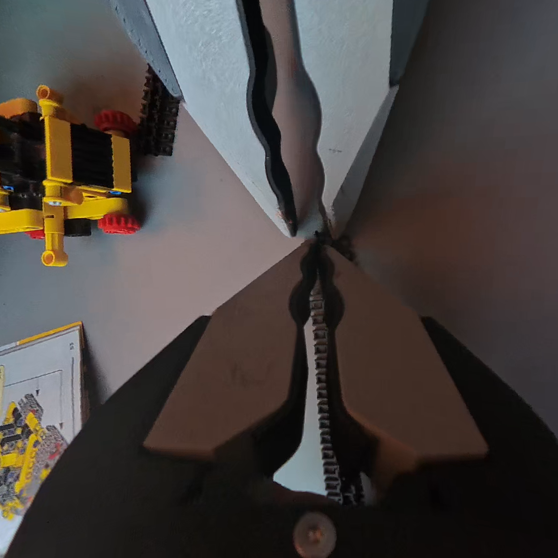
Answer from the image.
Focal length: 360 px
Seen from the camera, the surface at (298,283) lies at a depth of 10.8 cm.
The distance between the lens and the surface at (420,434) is 6.4 cm.
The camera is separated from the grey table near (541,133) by 12.4 cm.
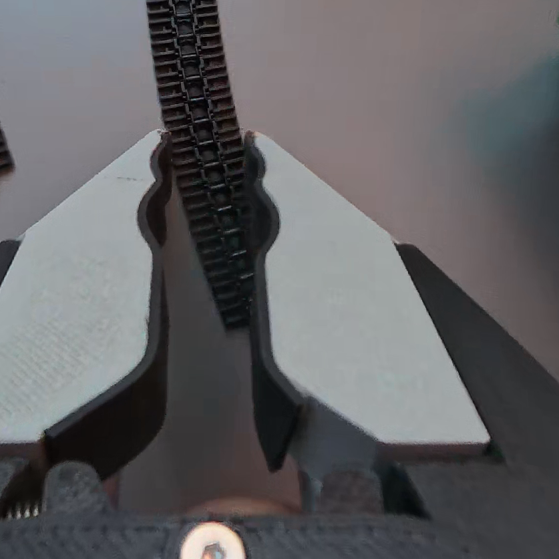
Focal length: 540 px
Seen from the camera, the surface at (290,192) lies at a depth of 10.8 cm.
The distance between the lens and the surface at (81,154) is 14.4 cm.
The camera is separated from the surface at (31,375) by 7.1 cm.
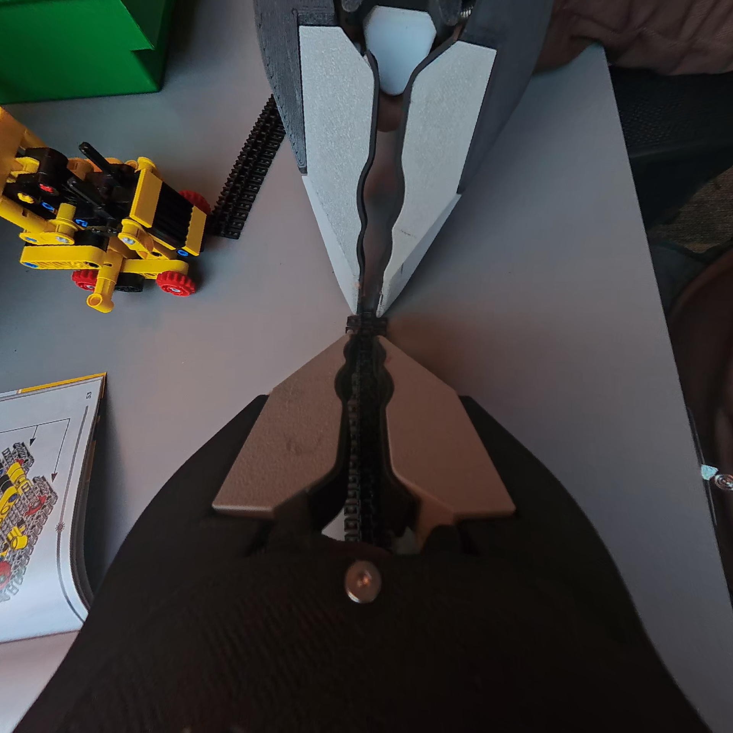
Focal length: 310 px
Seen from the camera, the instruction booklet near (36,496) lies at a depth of 14.1 cm.
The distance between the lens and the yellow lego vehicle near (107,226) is 13.3 cm.
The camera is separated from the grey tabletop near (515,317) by 15.6 cm.
